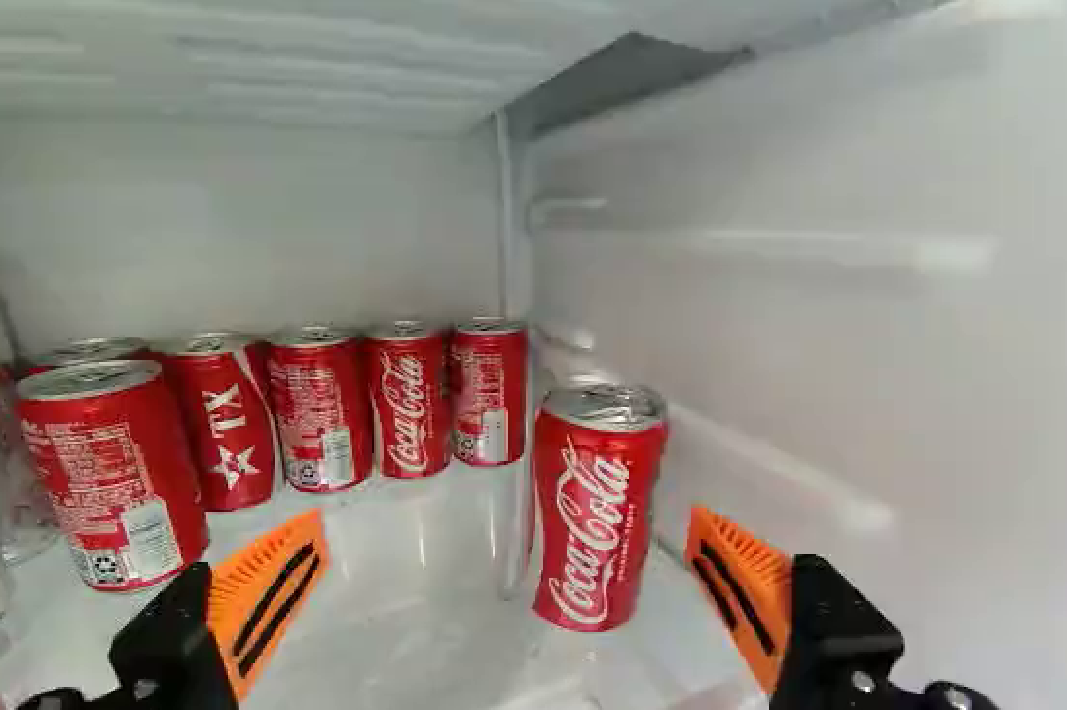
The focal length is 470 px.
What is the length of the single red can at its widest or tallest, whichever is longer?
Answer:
0.106 m
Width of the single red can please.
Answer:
0.044 m
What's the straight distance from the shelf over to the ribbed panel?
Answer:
0.394 m
